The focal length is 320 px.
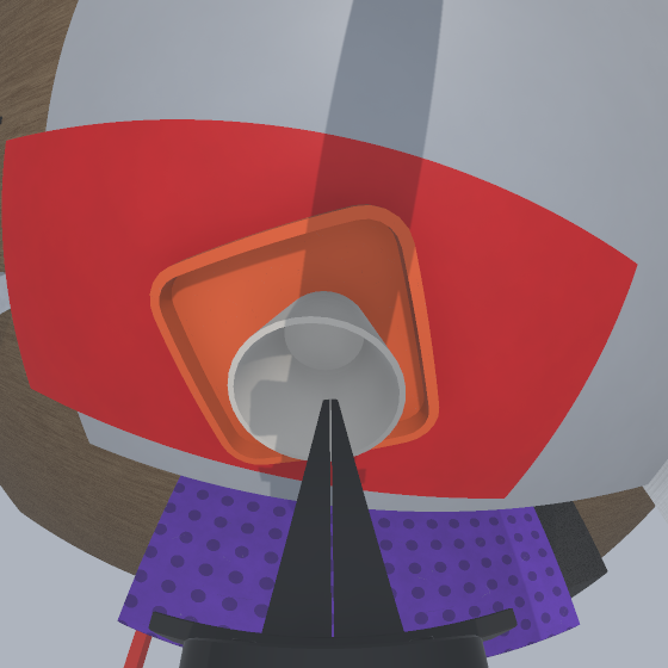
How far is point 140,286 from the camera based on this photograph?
20.6 centimetres

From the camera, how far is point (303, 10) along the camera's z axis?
0.407 feet

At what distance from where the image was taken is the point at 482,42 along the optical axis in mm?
127

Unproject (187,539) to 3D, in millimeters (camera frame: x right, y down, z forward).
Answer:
(-291, 409, 490)

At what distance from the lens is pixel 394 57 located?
0.14 metres

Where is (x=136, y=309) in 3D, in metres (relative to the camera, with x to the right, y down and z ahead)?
(-0.155, -0.019, 0.214)

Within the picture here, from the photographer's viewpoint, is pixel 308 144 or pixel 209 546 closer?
pixel 308 144

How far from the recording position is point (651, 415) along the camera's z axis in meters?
0.25

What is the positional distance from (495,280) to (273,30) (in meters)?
0.23

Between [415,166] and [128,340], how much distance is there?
253mm

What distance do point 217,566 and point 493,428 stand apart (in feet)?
1.79

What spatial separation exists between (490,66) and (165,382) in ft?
1.13

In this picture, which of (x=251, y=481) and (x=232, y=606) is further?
(x=232, y=606)

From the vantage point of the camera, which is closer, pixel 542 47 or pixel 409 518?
pixel 542 47

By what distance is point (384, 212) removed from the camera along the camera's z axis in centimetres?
16.3

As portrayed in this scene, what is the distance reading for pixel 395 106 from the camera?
154 mm

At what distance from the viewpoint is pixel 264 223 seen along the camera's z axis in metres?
0.19
